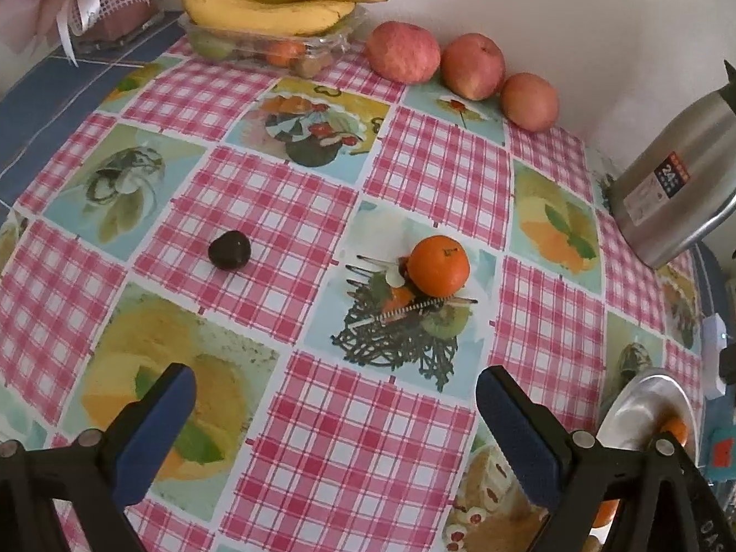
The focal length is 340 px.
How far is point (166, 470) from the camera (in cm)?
15.3
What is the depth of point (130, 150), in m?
0.25
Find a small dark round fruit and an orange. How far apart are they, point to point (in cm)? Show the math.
Small dark round fruit: at (231, 250), depth: about 20.0 cm
Orange: at (438, 268), depth: about 19.9 cm
Gap in the image plane: about 12.7 cm
Depth gap = 20.0 - 19.9 = 0.1 cm
Total distance = sqrt(gap in the image plane^2 + depth gap^2) = sqrt(12.7^2 + 0.1^2) = 12.7 cm
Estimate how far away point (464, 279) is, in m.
0.20
